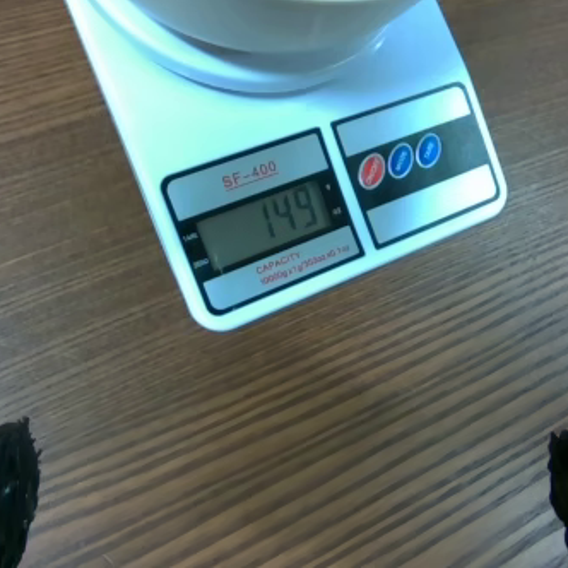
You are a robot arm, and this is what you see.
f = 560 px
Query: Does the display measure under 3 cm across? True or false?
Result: True.
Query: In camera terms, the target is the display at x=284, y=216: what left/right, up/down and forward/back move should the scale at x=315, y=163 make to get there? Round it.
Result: 1 cm to the left, 2 cm down, 0 cm back.
